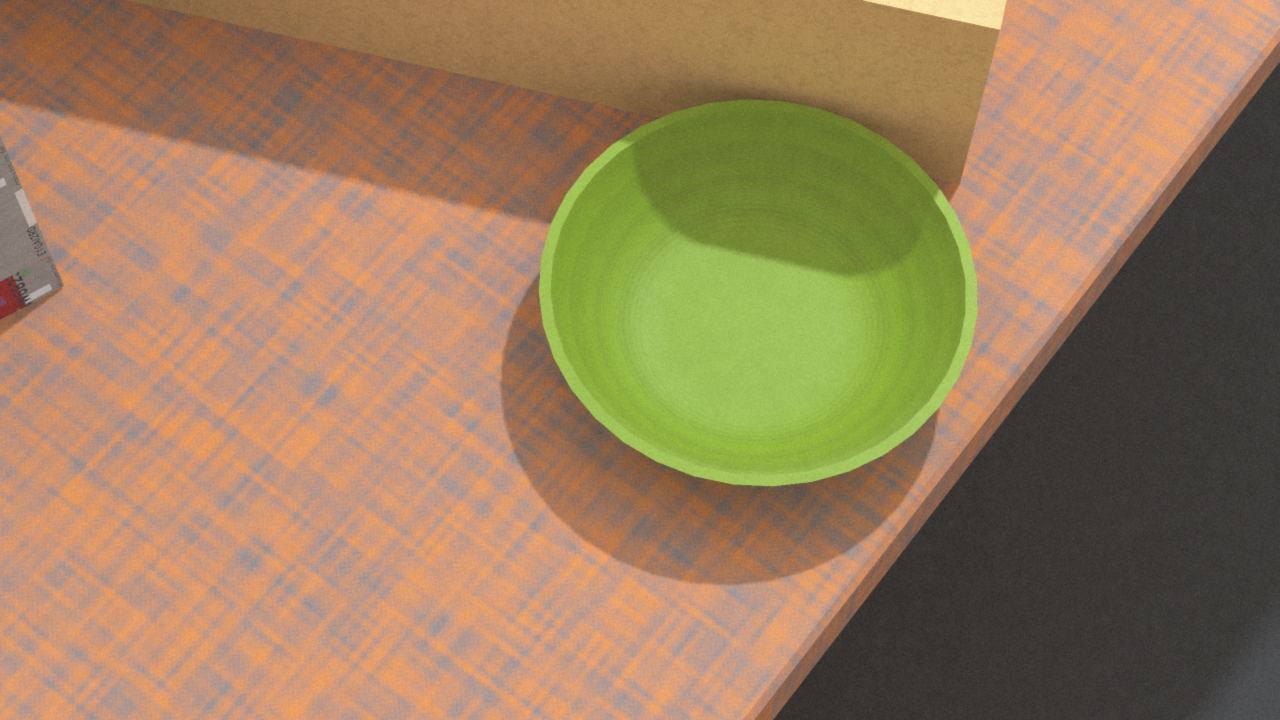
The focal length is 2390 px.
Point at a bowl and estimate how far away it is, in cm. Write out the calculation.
Pixel: (758, 292)
Endpoints: (539, 292), (976, 292)
Apparent size = 976 − 539 = 437 px
Physical size ≈ 11.3 cm
Depth = focal length × physical size ÷ apparent size = 2390 × 11.3 ÷ 437 = 61.8 cm
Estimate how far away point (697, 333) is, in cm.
63.6
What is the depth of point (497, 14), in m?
0.645
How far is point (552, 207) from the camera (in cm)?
65.7
